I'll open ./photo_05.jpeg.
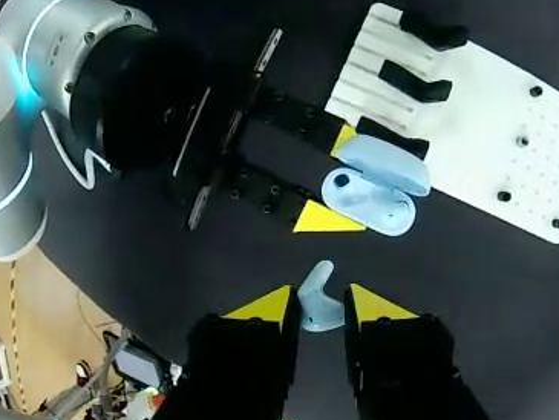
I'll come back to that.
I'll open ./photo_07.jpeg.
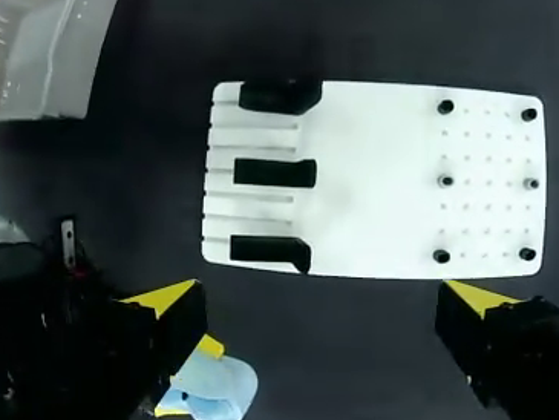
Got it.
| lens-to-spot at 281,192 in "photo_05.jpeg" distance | 17.7 centimetres |
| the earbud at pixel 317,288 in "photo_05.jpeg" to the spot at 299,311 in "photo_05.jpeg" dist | 1.1 centimetres |
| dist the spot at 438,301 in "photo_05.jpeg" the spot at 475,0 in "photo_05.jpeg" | 33.6 centimetres |
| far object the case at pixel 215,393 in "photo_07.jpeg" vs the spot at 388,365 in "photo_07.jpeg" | The spot at 388,365 in "photo_07.jpeg" |
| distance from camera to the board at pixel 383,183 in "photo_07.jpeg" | 24.2 centimetres |
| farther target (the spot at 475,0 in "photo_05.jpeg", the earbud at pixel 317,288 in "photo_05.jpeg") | The spot at 475,0 in "photo_05.jpeg" |
